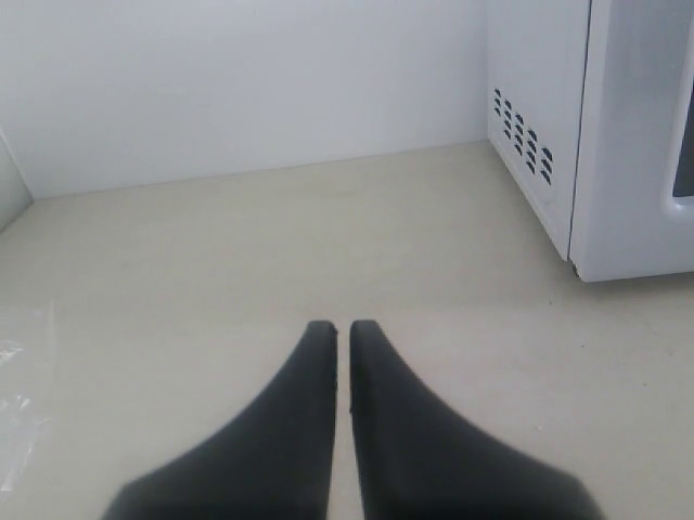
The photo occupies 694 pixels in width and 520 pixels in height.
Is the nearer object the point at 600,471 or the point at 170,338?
the point at 600,471

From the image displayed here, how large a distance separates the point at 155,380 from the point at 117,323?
8.9 cm

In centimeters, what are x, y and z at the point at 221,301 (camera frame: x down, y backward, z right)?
(5.6, -45.2, -10.4)

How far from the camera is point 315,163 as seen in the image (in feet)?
2.17

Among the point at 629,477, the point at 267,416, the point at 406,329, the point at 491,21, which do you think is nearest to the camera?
the point at 267,416

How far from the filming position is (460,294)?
0.41 metres

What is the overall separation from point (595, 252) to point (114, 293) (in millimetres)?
398

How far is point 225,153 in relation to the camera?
65.4 cm

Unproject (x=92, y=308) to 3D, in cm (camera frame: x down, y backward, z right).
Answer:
(6.3, -47.1, -22.1)

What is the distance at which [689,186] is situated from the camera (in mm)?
326

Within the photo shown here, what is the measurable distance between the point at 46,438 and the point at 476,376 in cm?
28.2

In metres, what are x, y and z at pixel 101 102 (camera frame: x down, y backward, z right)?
(-0.154, -0.621, -0.281)

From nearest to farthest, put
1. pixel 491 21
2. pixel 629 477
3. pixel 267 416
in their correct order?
pixel 267 416
pixel 629 477
pixel 491 21

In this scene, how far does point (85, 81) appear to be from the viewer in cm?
60.8

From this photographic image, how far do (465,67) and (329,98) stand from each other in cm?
15.5

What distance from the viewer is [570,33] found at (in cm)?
33.6

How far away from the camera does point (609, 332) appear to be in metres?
0.36

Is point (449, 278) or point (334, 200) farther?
point (334, 200)

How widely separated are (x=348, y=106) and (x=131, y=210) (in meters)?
0.28

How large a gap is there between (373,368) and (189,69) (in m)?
0.58

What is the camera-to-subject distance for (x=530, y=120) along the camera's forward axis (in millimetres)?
432

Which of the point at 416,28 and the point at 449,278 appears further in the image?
the point at 416,28

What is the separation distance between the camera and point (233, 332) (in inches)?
16.44
